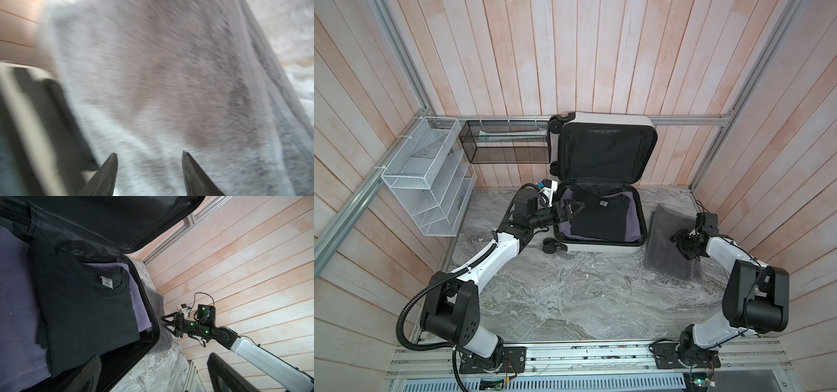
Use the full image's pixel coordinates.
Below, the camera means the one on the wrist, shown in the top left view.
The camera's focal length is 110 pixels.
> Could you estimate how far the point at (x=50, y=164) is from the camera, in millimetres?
Estimated at 144 mm.
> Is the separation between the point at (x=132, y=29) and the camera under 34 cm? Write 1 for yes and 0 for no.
1
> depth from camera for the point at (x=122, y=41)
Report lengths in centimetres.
I'd say 15.5 cm.
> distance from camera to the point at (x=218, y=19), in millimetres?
I'd estimate 106 mm.
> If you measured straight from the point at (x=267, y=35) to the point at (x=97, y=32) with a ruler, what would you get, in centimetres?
They're about 20.6 cm apart.
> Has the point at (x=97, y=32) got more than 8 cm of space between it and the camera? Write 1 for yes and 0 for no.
1
